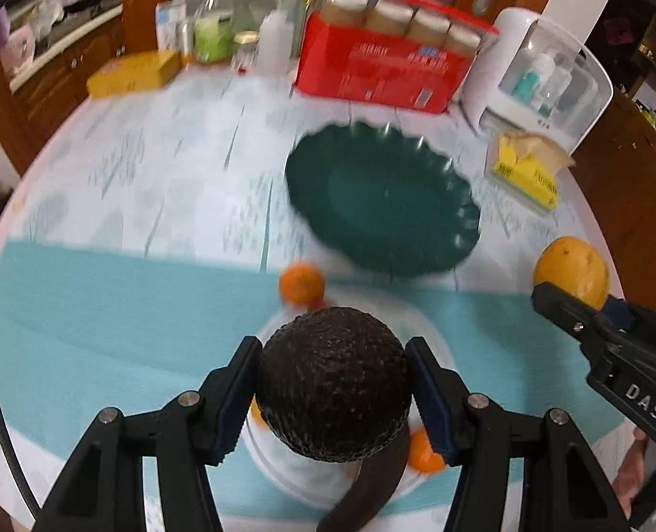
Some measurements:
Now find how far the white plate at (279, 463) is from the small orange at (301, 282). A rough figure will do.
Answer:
153 mm
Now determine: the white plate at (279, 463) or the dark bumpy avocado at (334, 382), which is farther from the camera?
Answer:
The white plate
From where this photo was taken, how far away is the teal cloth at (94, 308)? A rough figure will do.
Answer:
220 mm
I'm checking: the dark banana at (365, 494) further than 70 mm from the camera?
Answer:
Yep
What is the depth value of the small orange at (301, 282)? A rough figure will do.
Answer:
239 mm
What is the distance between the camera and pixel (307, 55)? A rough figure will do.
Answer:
358 mm
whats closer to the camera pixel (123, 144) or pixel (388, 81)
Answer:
Pixel (123, 144)
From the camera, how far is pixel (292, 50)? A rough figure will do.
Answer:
430 mm
